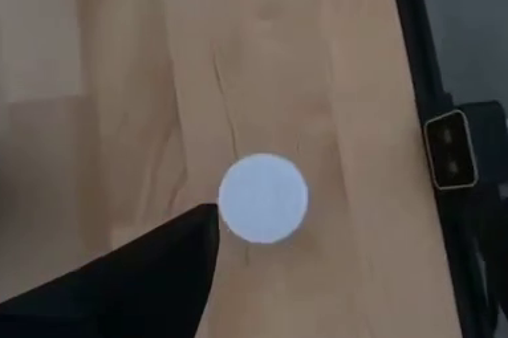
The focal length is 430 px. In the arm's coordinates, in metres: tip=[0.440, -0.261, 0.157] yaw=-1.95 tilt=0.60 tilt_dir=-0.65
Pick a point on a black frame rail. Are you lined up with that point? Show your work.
Black frame rail: at (421, 70)
Going straight down, the gripper lands at: (289, 243)
Gap right in the picture ≈ 0.087 m
Gap up in the picture ≈ 0.113 m
Picture right, in the arm's axes = (cos(yaw), sin(yaw)) = (cos(-1.95), sin(-1.95)) = (-0.370, -0.929)
Picture up, in the arm's axes = (-sin(yaw), cos(yaw)) = (0.929, -0.370)
Move = gap right × picture right + gap up × picture up = 0.087 × (-0.370, -0.929) + 0.113 × (0.929, -0.370) = (0.073, -0.123) m
Goal = tip + move = (0.440, -0.261) + (0.073, -0.123) = (0.513, -0.384) m
Distance to move = √(0.073² + (-0.123)²) = 0.143 m
Lined up (within 0.02 m)? 0.143 ≥ 0.02, so no
